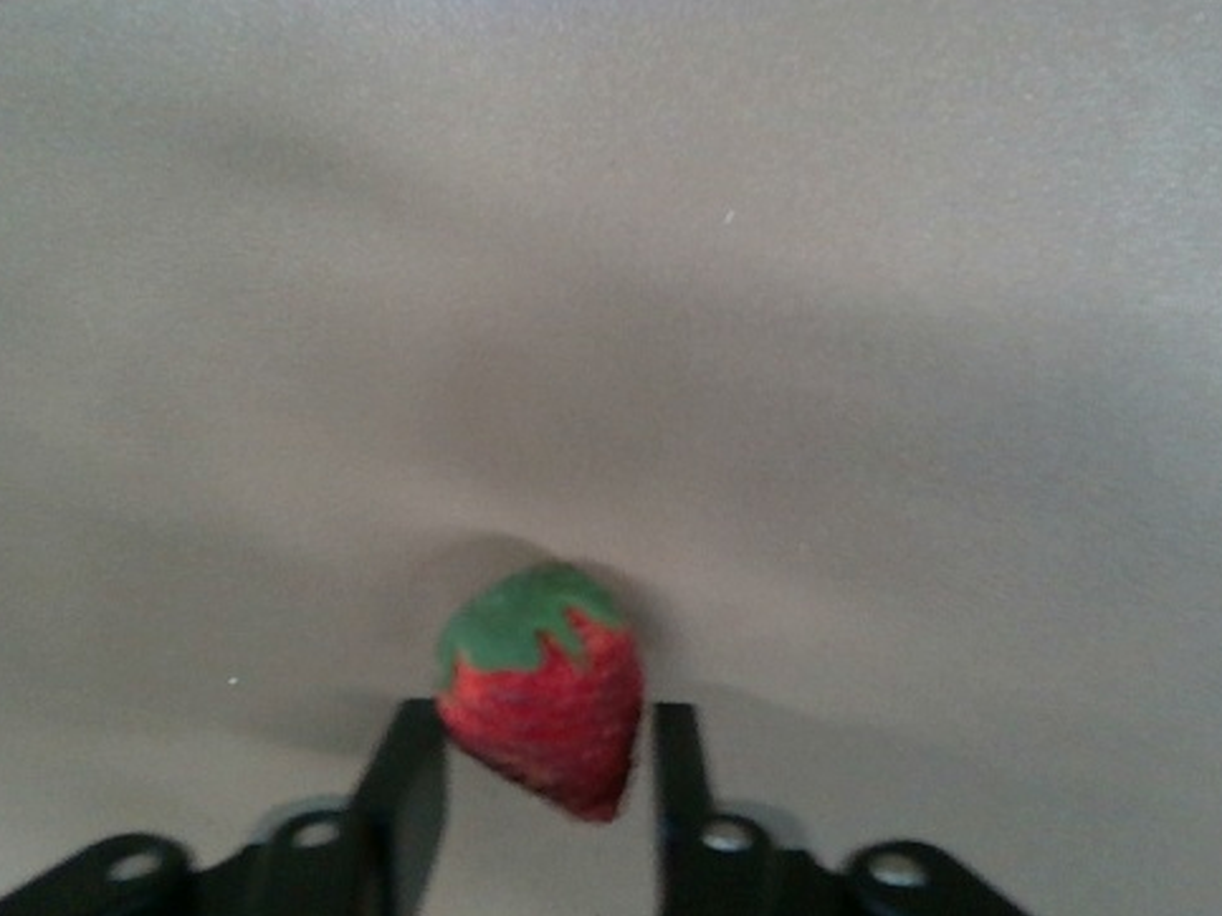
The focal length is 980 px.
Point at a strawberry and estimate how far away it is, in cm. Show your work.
Position in the image: (542, 697)
Endpoints: (448, 621), (638, 727)
Apparent span = √((638 - 448)² + (727 - 621)²) = 218 px
Real span ≈ 3.3 cm
Distance from the camera = focal length × real span / apparent span = 980 × 3.3 / 218 = 14.8 cm
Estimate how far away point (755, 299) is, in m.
0.150
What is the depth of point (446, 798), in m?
0.175
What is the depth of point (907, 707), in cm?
16.9
